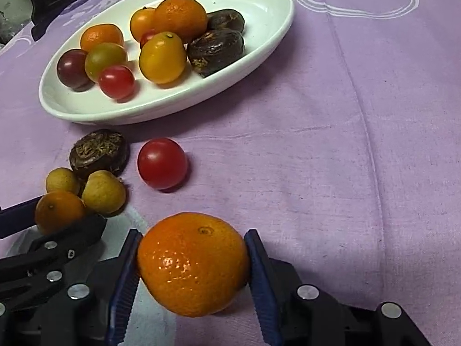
If the image were rotated 90 degrees counterclockwise, would the yellow fruit seen at (x=103, y=194) be above or below the dark brown fruit seen at (x=216, y=50)?
[A] above
[B] below
[B]
A curtain drawn across the picture starting from the right side would cover which first, the yellow fruit seen at (x=103, y=194) or the dark brown fruit seen at (x=216, y=50)?
[A] the yellow fruit
[B] the dark brown fruit
[B]
